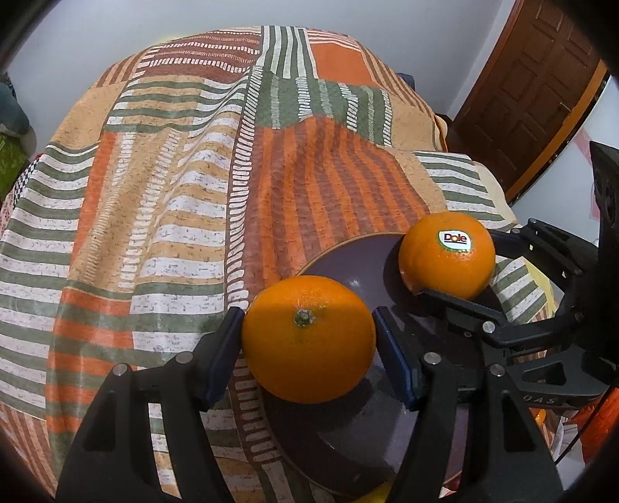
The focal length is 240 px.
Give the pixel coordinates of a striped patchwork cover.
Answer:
[174, 186]

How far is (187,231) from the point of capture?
15.0 centimetres

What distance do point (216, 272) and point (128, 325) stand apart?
0.257 ft

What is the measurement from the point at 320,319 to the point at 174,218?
4.90 inches

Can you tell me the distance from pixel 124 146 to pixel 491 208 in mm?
463

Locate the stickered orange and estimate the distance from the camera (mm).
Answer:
(447,255), 113 mm

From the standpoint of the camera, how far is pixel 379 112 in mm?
289

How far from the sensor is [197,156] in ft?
0.567

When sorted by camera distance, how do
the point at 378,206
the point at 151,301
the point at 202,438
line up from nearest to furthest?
the point at 202,438, the point at 151,301, the point at 378,206

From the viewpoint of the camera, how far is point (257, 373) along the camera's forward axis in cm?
9.2

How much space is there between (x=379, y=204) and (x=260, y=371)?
0.169 m

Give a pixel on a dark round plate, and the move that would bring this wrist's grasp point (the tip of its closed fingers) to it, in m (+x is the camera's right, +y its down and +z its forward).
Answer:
[348,263], offset (0.026, -0.025, 0.025)

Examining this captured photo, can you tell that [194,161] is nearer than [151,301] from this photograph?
No

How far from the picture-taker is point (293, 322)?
0.091 meters

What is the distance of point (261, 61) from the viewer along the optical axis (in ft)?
0.849

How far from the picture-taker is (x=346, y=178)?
0.704ft

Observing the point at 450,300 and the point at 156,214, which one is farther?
the point at 156,214

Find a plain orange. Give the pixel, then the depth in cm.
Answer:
(308, 339), 8.7 cm

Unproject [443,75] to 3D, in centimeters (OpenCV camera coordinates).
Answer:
(100.8, -130.9, 121.8)

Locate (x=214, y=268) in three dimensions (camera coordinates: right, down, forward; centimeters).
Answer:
(-6.4, 1.3, 15.2)

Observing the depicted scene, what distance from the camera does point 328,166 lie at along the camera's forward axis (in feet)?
0.735

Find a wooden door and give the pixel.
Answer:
[530,89]
